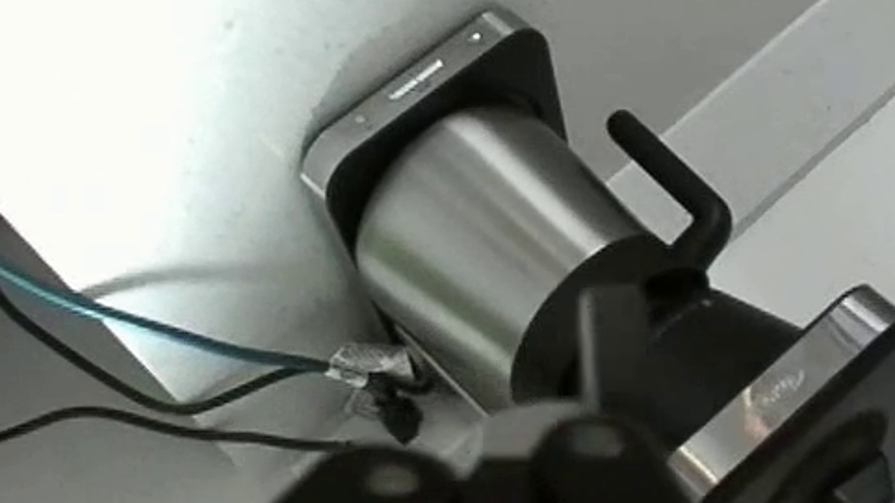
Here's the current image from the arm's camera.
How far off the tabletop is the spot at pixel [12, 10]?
0.000 meters

